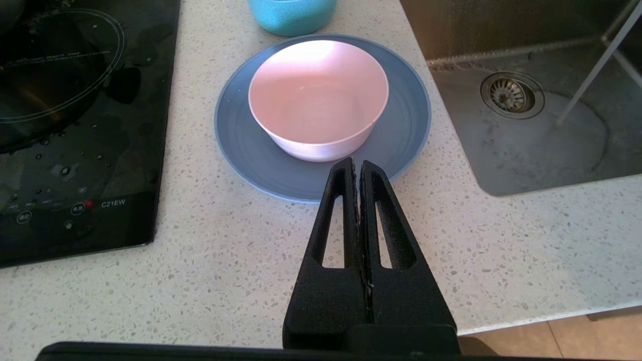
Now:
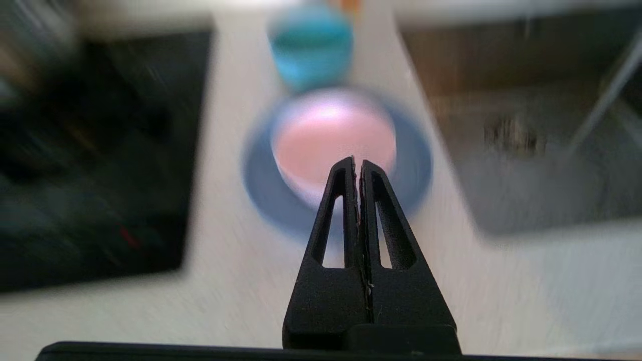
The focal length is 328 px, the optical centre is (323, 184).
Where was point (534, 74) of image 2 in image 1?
[534, 27]
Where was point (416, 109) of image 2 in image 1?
[409, 58]
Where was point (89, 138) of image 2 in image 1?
[43, 101]
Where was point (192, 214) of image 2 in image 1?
[164, 180]
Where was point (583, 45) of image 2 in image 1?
out of view
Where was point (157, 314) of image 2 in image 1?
[128, 290]
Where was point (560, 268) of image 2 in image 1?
[569, 224]
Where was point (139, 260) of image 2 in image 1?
[105, 233]
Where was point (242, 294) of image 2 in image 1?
[221, 264]
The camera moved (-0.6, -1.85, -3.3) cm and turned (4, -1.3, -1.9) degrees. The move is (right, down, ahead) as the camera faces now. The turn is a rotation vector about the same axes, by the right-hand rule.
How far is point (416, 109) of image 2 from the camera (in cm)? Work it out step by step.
Same point in image 1: (409, 58)
Lens distortion: small
Corrected for the turn = (409, 58) rotated by (-4, 1.3, 1.9) degrees = (419, 86)
Parallax in y = 86 - 109 = -23 px
Pixels from centre = 86 - 184 = -98 px
Depth = (focal length · move down - pixels from centre · move ahead) / parallax = (328 · (-1.85) - (-98) · (-3.3)) / (-23) = (-606.8 - 323.4) / (-23) = -930.2 / (-23) = 40.4 cm
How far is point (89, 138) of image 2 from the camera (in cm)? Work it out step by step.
Same point in image 1: (43, 101)
Lens distortion: small
Corrected for the turn = (43, 101) rotated by (-4, 1.3, 1.9) degrees = (62, 118)
Parallax in x = 62 - 89 = -27 px
Pixels from centre = 62 - 323 = -261 px
Depth = (focal length · move right - pixels from centre · move ahead) / parallax = (328 · (-0.6) - (-261) · (-3.3)) / (-27) = (-196.8 - 861.3) / (-27) = -1058.1 / (-27) = 39.2 cm
